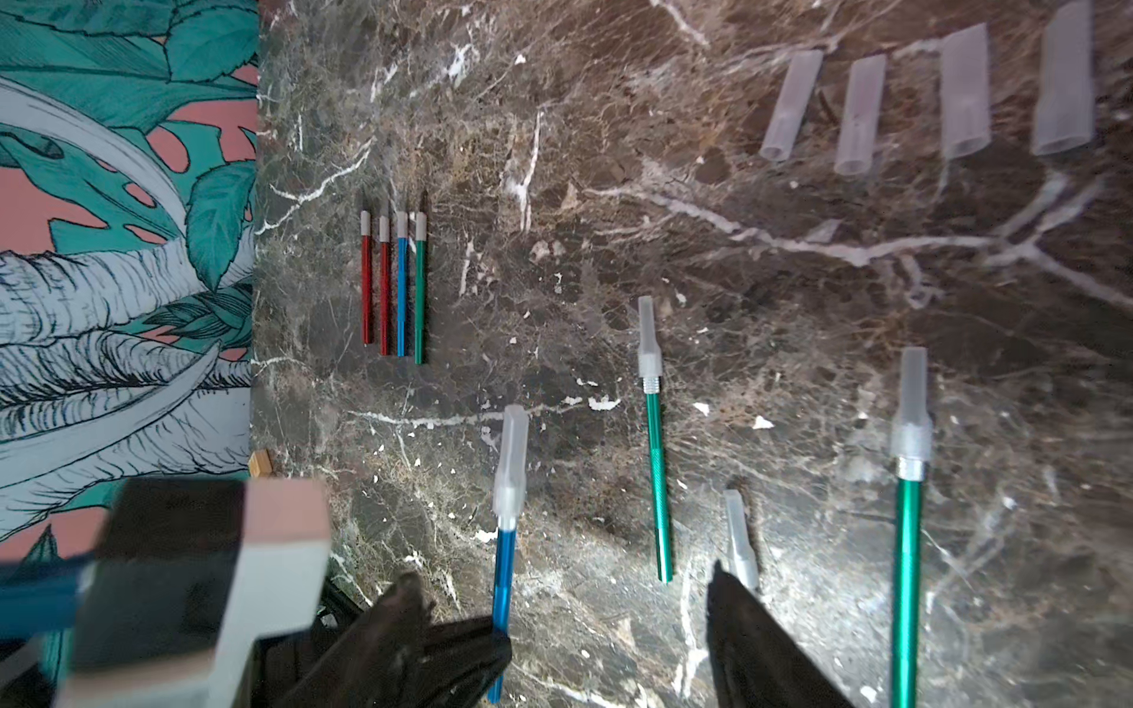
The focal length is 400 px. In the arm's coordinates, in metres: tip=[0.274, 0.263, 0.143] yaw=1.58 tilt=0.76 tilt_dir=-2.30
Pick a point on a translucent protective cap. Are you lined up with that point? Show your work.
Translucent protective cap: at (647, 350)
Going straight down, the gripper lands at: (712, 475)
Offset right in the picture ≈ -0.029 m
Offset up in the picture ≈ 0.059 m
Picture right, in the arm's axes = (cos(yaw), sin(yaw)) = (cos(1.58), sin(1.58)) = (-0.009, 1.000)
Picture up, in the arm's axes = (-sin(yaw), cos(yaw)) = (-1.000, -0.009)
Move = offset right × picture right + offset up × picture up = -0.029 × (-0.009, 1.000) + 0.059 × (-1.000, -0.009) = (-0.059, -0.030) m
Target = tip + move = (0.274, 0.263) + (-0.059, -0.030) = (0.215, 0.233) m
Length of the move = √((-0.059)² + (-0.030)²) = 0.066 m
Lined up (within 0.02 m)? 0.066 ≥ 0.02, so no
